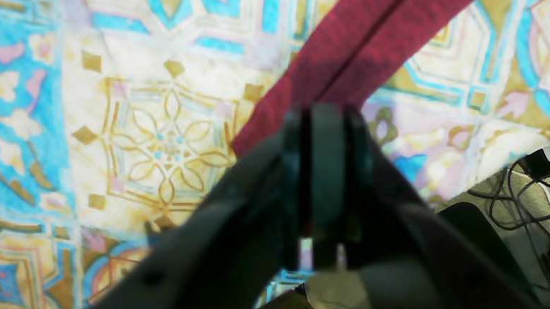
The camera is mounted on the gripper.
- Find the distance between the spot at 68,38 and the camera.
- It's about 16.9 centimeters away.
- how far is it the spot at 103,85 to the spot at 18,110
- I'd say 4.3 centimeters.
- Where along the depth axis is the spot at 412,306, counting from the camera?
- Roughly 6.9 centimeters.
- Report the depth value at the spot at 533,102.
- The camera is 14.5 centimeters from the spot at 533,102.
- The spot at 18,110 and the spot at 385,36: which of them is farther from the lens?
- It would be the spot at 18,110.
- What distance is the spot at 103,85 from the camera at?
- Its depth is about 17.4 centimeters.
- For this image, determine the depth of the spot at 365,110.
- Depth: 15.7 centimeters.
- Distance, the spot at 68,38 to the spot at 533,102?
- 19.1 centimeters
